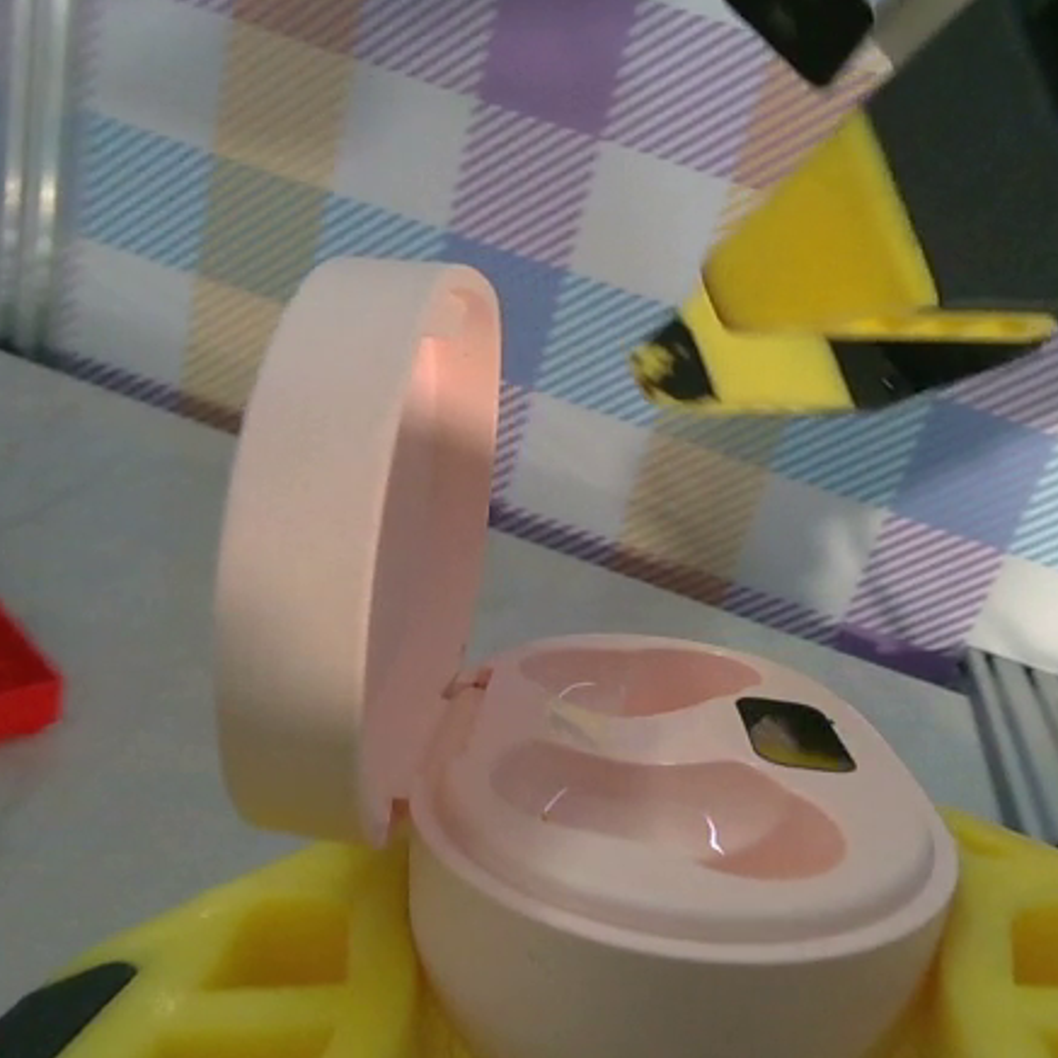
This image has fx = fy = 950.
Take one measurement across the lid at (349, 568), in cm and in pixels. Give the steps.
Actual size ≈ 3.8 cm
Opposite edges: (323, 835), (381, 261)
Size in the image = √((381 − 323)² + (835 − 261)²) = 577 px
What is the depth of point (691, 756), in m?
0.07
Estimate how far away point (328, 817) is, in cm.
6.1
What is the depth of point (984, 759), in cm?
55.8
